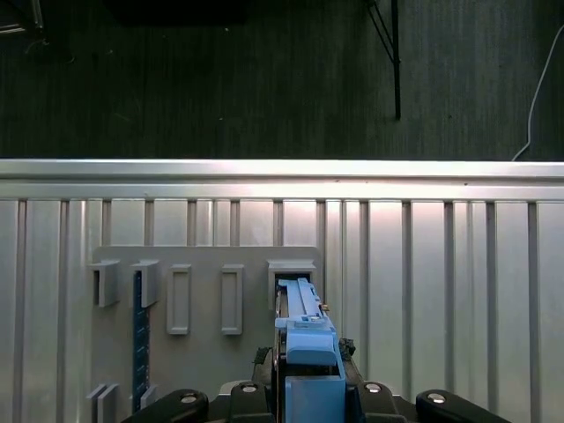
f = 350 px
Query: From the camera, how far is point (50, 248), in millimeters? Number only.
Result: 318
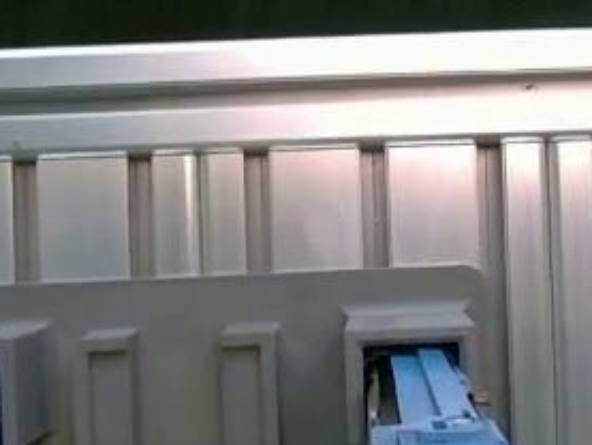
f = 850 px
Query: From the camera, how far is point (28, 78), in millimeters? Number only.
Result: 297
